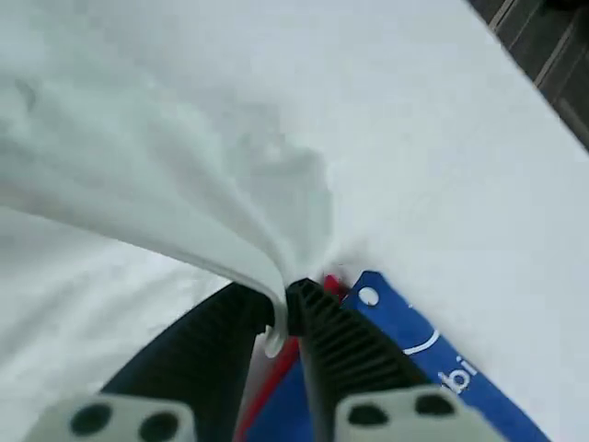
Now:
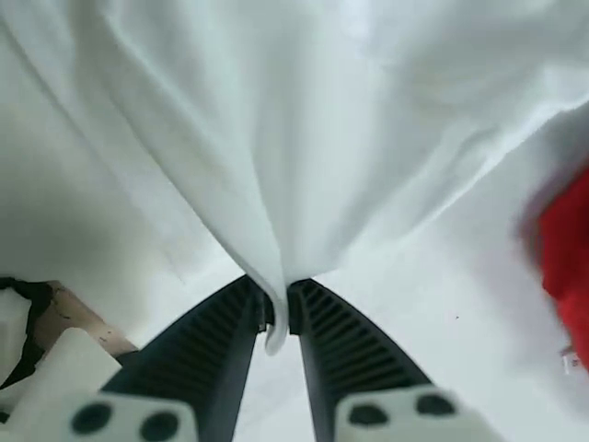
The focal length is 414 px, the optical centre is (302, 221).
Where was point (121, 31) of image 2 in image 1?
out of view
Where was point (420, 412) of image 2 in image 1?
on the gripper
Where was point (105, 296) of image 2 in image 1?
out of view
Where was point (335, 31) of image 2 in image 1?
[27, 383]
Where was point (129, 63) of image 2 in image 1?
out of view
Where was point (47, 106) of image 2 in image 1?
out of view
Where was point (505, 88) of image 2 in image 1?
hidden
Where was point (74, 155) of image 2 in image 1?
out of view
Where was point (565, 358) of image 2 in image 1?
out of view
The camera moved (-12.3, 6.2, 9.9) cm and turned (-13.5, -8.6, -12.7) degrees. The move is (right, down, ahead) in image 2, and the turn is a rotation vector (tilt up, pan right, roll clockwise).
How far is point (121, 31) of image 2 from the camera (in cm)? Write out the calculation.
Same point in image 1: out of view, so can't triangulate
Estimated depth ≈ 12.6 cm
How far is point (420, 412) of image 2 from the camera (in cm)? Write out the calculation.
Same point in image 1: it moves with the camera, so can't triangulate
Estimated depth ≈ 7.6 cm
